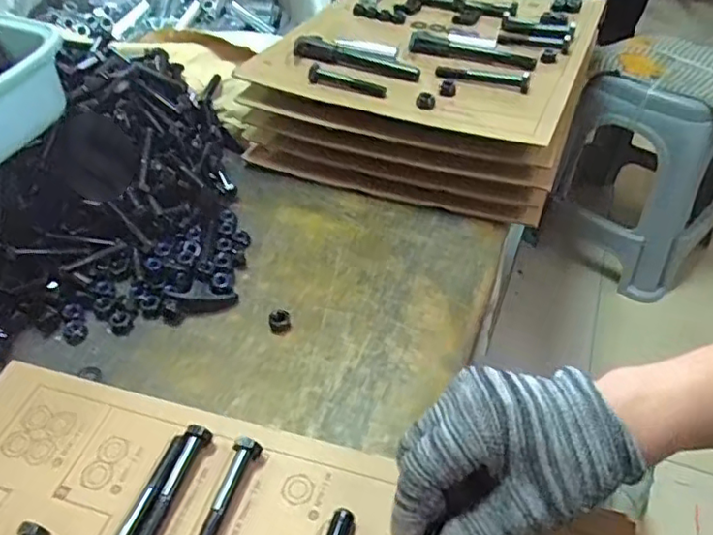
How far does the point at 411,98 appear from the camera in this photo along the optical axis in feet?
1.803

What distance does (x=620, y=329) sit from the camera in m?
1.642

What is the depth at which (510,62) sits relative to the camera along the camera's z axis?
2.018 ft

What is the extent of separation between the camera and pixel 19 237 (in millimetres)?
497

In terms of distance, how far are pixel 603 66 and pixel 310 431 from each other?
1397 mm

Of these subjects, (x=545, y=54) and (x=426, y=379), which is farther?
(x=545, y=54)

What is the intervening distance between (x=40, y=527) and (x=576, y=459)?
271 mm

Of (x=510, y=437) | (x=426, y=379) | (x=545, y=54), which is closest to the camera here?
(x=510, y=437)

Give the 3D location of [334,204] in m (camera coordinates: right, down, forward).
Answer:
(-0.021, -0.060, 0.585)

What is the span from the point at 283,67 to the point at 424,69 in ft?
0.455

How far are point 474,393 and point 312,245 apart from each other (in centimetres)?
28.7

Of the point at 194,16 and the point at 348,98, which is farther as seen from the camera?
the point at 194,16

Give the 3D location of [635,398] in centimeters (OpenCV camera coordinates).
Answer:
(13.5, 6.4, 29.5)

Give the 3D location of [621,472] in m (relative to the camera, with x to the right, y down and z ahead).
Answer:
(0.122, 0.094, 0.280)

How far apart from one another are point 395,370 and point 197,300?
165 mm

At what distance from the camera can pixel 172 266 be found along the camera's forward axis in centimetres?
50.3

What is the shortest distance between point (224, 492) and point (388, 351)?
162mm

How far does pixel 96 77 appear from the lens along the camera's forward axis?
21.74 inches

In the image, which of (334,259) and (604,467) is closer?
(604,467)

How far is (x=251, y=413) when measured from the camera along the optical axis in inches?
16.26

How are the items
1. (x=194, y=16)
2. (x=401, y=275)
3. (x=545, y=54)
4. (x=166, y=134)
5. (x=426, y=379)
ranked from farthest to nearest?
(x=194, y=16), (x=545, y=54), (x=166, y=134), (x=401, y=275), (x=426, y=379)

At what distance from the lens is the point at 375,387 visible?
0.426 m

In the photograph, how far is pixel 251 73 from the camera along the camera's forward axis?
1.973ft
